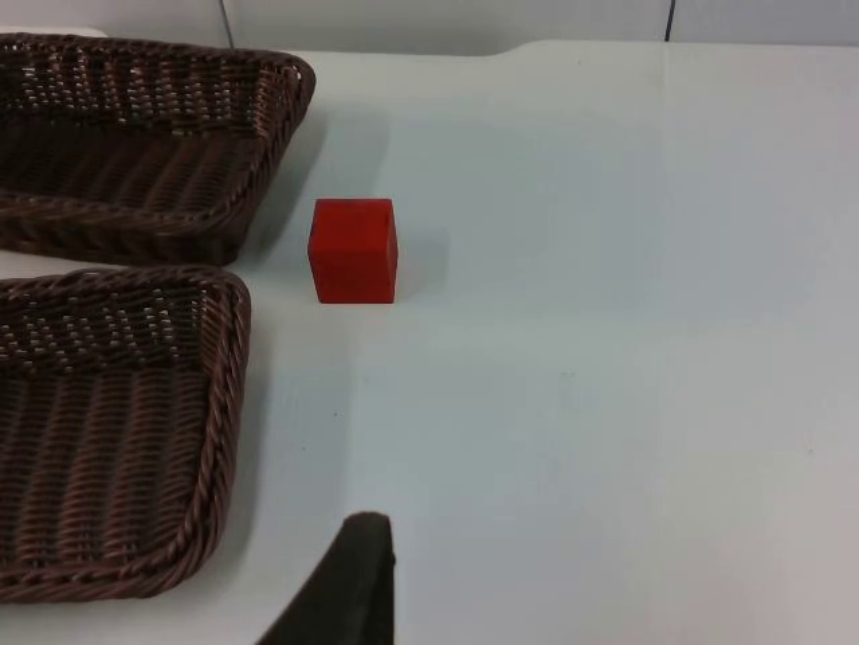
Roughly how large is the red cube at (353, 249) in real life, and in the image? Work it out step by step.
True size ≈ 6.6 cm
Edges: (353, 199), (353, 303)
Size in the image = 303 - 199 = 104 px
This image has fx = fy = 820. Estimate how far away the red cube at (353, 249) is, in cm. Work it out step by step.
Distance from the camera = focal length * true size / size in the image = 820 * 6.6 / 104 = 52.0 cm
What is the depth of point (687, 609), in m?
0.391
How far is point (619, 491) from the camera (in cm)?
43.3
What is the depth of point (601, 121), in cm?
64.1
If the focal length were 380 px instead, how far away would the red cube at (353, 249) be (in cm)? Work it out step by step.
Distance from the camera = focal length * true size / size in the image = 380 * 6.6 / 104 = 24.1 cm
